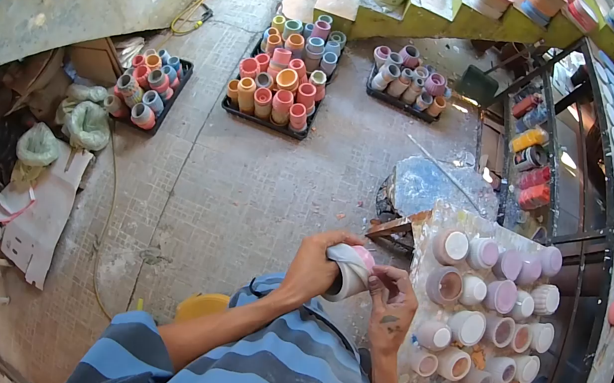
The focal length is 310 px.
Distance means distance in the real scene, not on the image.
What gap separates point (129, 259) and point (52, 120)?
42.29 inches

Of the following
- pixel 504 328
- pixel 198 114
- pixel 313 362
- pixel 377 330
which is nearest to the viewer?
pixel 313 362

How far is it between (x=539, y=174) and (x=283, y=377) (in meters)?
1.582

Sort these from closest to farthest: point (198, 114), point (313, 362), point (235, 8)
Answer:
point (313, 362), point (198, 114), point (235, 8)

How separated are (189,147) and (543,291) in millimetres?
1697

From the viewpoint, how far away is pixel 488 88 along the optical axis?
175.5 centimetres

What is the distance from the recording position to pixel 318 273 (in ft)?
1.342

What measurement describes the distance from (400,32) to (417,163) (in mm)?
794

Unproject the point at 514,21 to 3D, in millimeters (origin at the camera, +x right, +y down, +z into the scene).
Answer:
(1063, -864, 1109)

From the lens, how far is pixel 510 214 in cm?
133.7

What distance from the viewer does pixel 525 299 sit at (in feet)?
2.433

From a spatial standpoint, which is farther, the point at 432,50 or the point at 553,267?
the point at 432,50

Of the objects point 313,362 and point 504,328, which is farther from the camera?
point 504,328

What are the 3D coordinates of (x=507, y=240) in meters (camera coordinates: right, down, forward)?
(0.667, 0.162, 0.849)

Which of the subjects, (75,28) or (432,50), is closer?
(75,28)

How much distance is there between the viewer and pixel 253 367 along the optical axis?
243mm

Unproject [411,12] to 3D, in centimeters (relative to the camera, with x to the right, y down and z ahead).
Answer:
(55.7, -94.5, 135.1)

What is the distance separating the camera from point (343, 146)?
1.637 metres

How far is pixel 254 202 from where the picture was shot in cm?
151.5

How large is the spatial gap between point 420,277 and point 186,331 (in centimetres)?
65.3

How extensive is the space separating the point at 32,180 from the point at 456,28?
8.290 feet

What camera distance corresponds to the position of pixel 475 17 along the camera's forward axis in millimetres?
1203

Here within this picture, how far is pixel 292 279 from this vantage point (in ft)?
1.337
